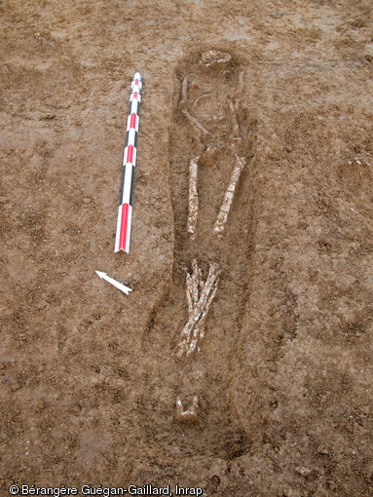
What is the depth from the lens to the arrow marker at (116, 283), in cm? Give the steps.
Opposite edges: (95, 270), (130, 292)
Actual size across the line of sight ≈ 38.9 cm
Size in pixels = √((130 − 95)² + (292 − 270)²) = 41 px
Focal length ≈ 410 px
Depth = focal length × actual size ÷ size in pixels = 410 × 38.9 ÷ 41 = 389.0 cm
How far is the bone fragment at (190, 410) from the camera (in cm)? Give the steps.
Opposite edges: (194, 396), (194, 422)
Actual size across the line of sight ≈ 20.7 cm
Size in pixels = 422 − 396 = 26 px
Depth = focal length × actual size ÷ size in pixels = 410 × 20.7 ÷ 26 = 326.4 cm
